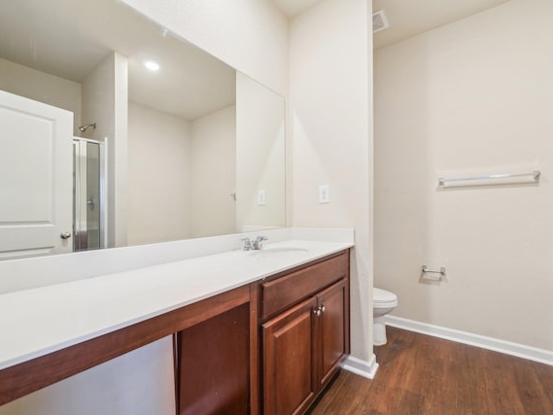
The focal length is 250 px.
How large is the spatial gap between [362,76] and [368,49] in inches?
7.2

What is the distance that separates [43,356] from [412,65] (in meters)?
2.78

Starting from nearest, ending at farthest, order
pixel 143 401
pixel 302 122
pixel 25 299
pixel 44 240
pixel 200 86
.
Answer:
pixel 25 299 < pixel 44 240 < pixel 143 401 < pixel 200 86 < pixel 302 122

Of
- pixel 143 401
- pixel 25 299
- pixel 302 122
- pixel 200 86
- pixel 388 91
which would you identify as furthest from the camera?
pixel 388 91

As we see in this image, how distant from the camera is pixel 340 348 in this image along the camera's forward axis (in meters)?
1.48

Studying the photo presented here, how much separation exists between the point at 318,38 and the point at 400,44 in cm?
94

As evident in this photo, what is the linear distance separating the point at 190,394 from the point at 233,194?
100cm

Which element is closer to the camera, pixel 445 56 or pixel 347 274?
pixel 347 274

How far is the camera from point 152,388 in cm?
106

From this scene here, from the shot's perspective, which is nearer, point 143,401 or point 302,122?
point 143,401

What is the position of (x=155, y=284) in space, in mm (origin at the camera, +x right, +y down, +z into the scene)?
(-387, 248, 824)

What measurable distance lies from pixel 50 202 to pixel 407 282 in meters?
2.42

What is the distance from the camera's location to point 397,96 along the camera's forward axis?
2.22 m

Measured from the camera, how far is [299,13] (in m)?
1.90

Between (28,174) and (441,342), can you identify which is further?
(441,342)

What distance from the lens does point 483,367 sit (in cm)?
158

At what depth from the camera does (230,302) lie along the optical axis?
0.82 metres

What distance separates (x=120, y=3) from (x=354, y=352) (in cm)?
217

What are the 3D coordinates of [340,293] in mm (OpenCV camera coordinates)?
(386, 515, 1478)

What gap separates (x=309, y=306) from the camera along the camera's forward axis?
118 centimetres

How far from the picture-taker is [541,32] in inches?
64.9

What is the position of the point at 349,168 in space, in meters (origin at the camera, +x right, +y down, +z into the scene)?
(0.49, -0.26, 1.65)

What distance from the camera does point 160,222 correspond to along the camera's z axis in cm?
119
